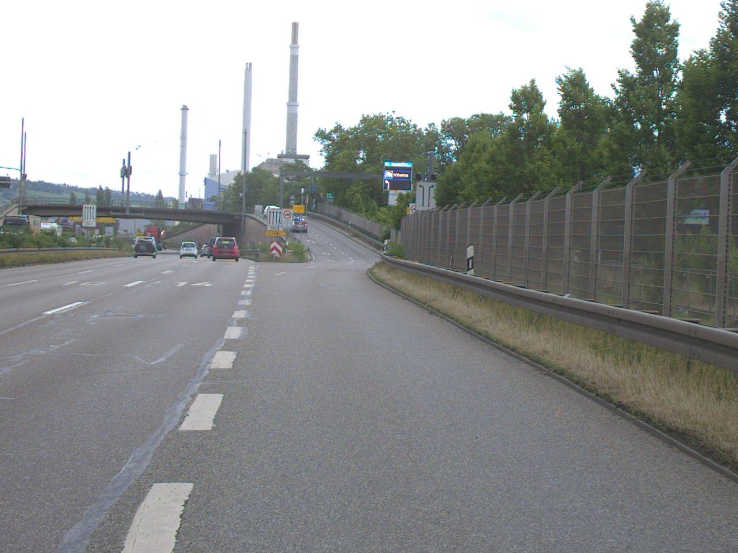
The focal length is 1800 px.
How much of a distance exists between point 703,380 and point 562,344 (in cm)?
703

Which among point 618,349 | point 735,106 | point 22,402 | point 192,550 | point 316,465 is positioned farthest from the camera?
point 735,106

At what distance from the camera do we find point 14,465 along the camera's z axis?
38.6ft

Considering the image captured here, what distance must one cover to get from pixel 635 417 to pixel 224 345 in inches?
417

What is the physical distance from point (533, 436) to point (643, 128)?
2268cm

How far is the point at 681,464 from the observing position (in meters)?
12.1

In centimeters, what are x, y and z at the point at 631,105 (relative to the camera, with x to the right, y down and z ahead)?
(527, -342, 3610)

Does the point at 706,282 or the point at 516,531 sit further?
the point at 706,282

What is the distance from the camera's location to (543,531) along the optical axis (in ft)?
30.6

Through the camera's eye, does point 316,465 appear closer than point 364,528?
No

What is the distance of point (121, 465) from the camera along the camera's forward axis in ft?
39.2

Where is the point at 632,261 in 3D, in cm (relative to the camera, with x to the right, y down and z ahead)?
(348, -21, 2369)

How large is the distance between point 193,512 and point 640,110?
27.2m

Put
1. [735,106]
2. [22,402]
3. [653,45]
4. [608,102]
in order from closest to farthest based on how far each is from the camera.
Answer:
[22,402] < [735,106] < [653,45] < [608,102]

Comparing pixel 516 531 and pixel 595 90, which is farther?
pixel 595 90

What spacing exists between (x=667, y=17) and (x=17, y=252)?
155ft

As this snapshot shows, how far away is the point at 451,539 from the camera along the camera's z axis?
9105 millimetres

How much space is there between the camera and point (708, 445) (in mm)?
12264

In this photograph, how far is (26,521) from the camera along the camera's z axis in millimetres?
9593

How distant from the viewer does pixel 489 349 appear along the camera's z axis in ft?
80.5

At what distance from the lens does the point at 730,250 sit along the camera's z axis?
18137 mm

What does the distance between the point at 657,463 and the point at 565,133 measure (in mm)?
39762

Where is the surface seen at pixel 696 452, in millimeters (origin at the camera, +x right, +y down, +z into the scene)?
(2249, 1197, 12329)
